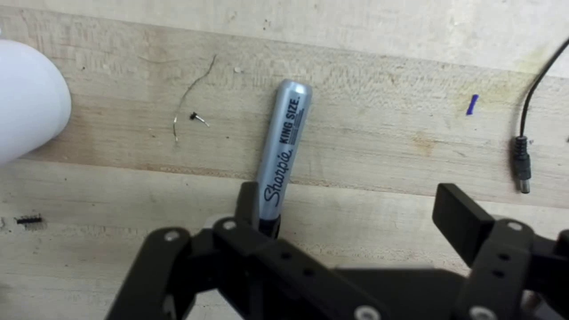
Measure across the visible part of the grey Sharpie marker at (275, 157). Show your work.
Real size ≈ 1.9 cm
Opposite edges: (263, 154), (293, 161)
Apparent size = sqrt((293 - 263)^2 + (161 - 154)^2) = 31 px
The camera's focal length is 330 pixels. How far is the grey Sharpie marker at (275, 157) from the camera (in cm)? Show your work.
Depth = focal length * real size / apparent size = 330 * 1.9 / 31 = 20.2 cm
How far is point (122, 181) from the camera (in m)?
0.222
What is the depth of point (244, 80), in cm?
20.4
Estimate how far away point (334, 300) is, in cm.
7.3
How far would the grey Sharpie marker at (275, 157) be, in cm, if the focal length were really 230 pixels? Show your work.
Depth = focal length * real size / apparent size = 230 * 1.9 / 31 = 14.1 cm
